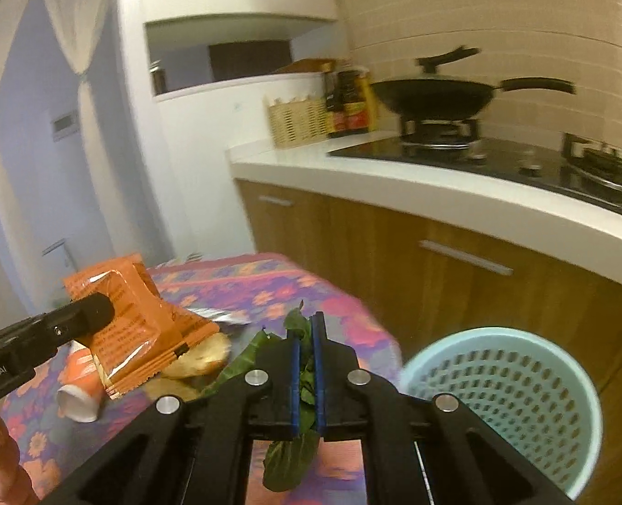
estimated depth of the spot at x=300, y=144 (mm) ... 852
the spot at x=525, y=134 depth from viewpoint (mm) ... 604
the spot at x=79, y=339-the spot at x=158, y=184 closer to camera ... spot at x=79, y=339
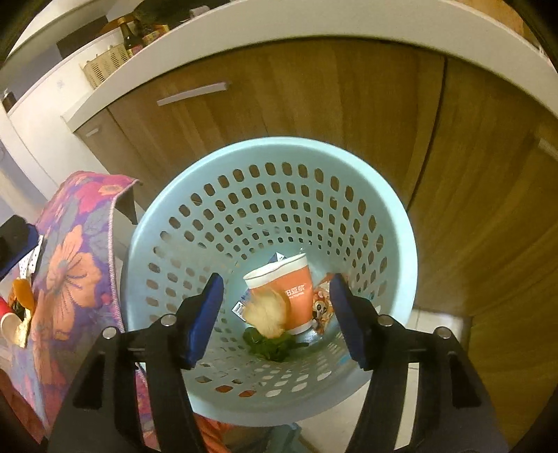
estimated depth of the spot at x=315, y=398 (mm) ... 94
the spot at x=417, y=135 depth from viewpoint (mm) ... 177
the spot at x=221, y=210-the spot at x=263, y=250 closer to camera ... spot at x=221, y=210
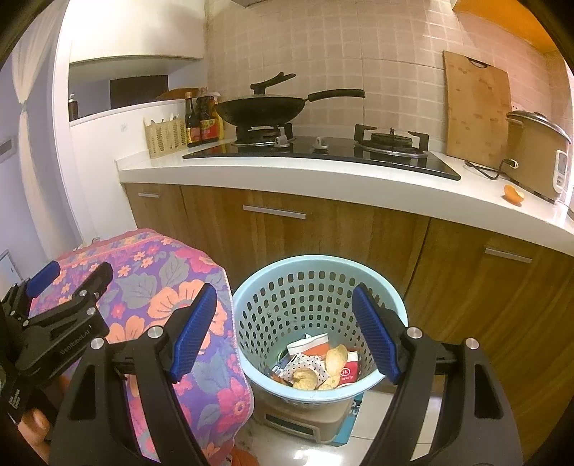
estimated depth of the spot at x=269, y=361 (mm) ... 423
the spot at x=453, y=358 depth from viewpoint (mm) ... 59
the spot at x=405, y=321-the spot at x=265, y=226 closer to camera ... spot at x=405, y=321
